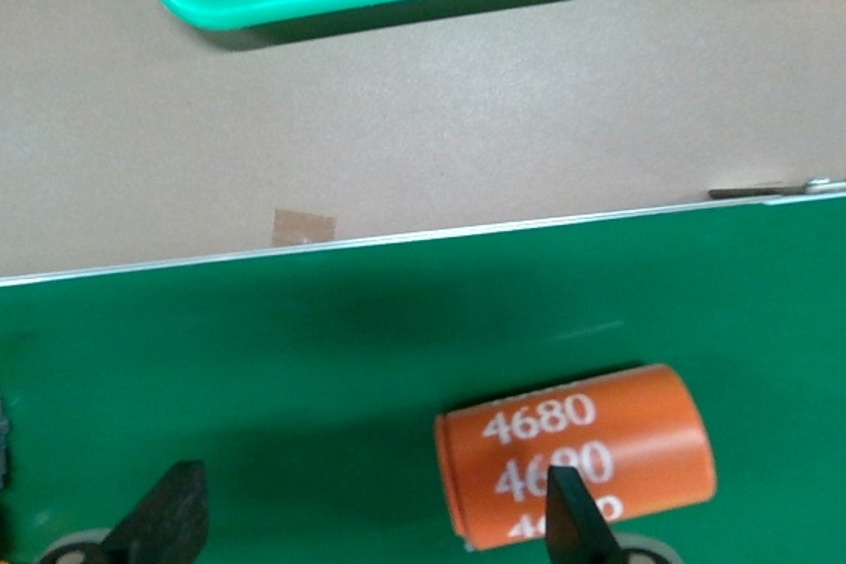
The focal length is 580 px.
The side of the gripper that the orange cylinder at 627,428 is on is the right.
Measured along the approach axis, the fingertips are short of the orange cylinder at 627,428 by 0.019 m.
